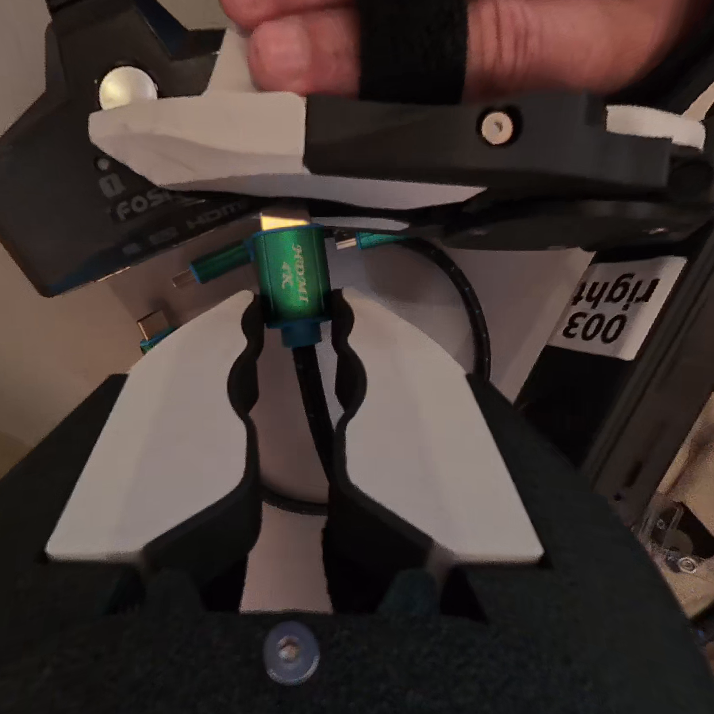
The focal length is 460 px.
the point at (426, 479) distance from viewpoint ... 3.0 inches
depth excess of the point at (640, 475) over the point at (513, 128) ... 1.7 inches
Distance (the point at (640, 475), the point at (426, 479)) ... 3.3 inches
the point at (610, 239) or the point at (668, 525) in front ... the point at (610, 239)
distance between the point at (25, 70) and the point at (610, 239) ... 8.6 inches
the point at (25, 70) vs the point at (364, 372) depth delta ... 2.6 inches
